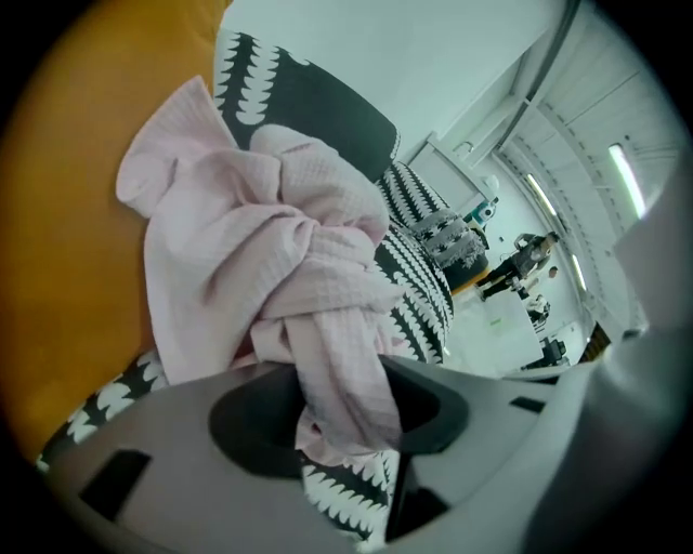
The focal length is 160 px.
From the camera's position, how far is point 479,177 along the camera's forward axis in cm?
61.2

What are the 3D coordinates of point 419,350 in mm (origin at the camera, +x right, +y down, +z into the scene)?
(142, 139, 284)

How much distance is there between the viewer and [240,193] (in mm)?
93

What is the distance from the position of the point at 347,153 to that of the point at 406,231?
326 mm

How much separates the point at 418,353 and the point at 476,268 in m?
0.43

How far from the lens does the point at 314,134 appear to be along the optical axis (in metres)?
0.25

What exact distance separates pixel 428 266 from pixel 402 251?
4.86 inches

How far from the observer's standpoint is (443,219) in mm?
489

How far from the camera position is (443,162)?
0.68m

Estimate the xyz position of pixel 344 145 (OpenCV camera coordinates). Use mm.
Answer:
(-3, -311, 322)

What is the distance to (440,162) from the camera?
69.1cm

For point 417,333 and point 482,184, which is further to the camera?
point 482,184

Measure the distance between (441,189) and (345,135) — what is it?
703mm

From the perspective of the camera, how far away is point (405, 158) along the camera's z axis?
2.368 feet

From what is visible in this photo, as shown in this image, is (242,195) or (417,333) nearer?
(242,195)

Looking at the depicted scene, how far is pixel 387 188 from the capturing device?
1.765 ft
